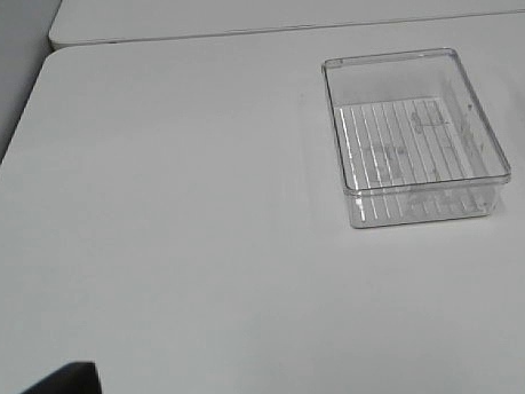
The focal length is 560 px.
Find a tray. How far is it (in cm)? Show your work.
Position in the image: (414, 136)
Edge pixels: (337, 149), (490, 124)
Span in pixels = √((490 − 337)² + (149 − 124)²) = 155 px
Actual span ≈ 14.0 cm
Depth = focal length × actual span / span in pixels = 560 × 14.0 / 155 = 50.6 cm
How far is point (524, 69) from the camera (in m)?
0.62
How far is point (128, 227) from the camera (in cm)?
49.0
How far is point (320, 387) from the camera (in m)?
0.39
